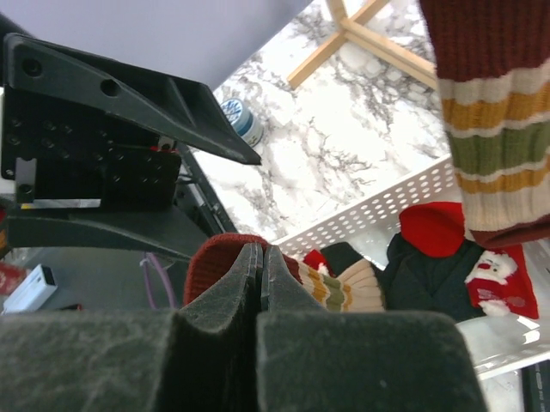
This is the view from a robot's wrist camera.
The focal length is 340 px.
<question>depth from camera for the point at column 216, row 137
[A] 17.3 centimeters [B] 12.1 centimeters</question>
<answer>[A] 17.3 centimeters</answer>
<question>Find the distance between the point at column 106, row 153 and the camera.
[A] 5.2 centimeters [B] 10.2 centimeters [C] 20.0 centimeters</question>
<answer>[C] 20.0 centimeters</answer>
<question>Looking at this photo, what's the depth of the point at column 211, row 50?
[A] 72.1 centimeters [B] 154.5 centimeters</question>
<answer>[A] 72.1 centimeters</answer>
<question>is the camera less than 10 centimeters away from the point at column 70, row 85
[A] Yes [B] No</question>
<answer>[B] No</answer>
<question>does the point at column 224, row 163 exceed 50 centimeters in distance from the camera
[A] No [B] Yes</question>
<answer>[B] Yes</answer>
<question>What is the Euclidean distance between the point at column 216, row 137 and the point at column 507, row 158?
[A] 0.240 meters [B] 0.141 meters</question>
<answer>[B] 0.141 meters</answer>
